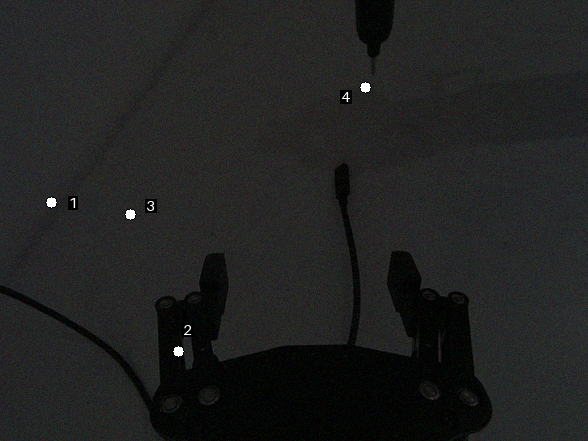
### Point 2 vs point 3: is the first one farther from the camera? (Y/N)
N

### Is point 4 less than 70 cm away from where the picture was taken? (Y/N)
Y

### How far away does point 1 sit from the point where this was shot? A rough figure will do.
35 cm

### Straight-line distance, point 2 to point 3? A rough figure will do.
21 cm

